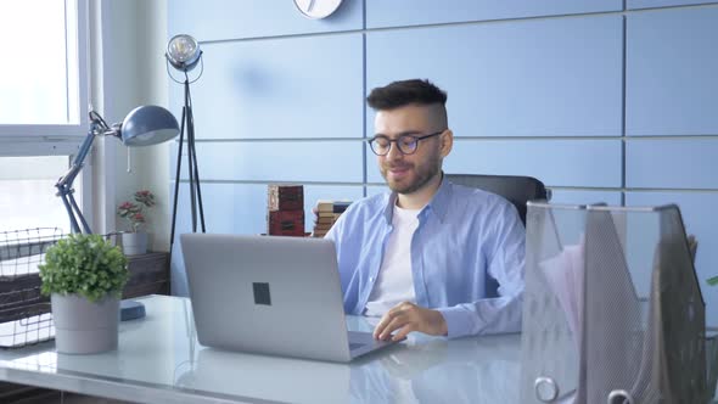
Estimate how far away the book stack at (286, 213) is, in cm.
440.2
